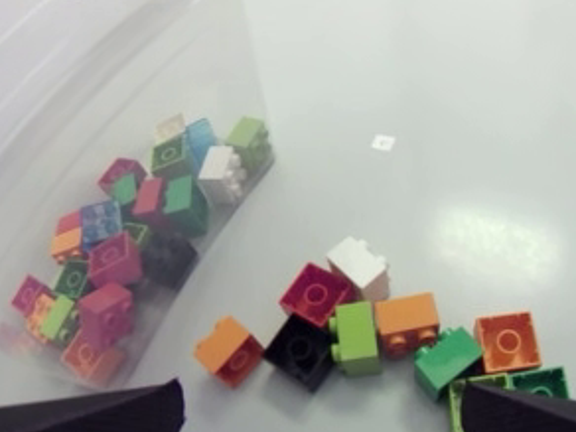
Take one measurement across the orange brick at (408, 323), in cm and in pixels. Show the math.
Actual span ≈ 3.1 cm
Opposite edges: (380, 331), (437, 316)
Span in the image = √((437 - 380)² + (331 - 316)²) = 59 px
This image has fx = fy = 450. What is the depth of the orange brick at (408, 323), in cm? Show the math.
Distance = focal length · actual span / span in the image = 450 · 3.1 / 59 = 23.6 cm
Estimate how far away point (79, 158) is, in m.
0.183
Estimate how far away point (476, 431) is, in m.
0.099
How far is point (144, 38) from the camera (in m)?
0.173
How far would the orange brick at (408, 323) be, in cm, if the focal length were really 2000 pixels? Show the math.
Distance = focal length · actual span / span in the image = 2000 · 3.1 / 59 = 105.1 cm
